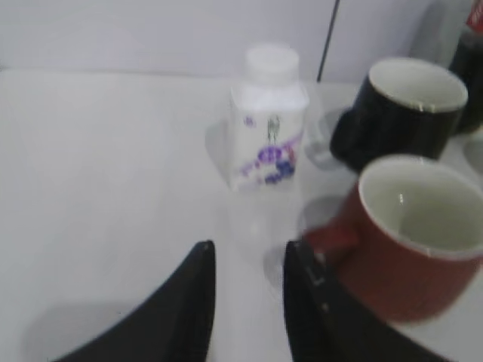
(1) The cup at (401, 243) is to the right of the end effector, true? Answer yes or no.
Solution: yes
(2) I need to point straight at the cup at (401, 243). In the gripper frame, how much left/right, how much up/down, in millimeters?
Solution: right: 81 millimeters, down: 34 millimeters
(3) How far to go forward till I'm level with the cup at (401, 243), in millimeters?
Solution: 67 millimeters
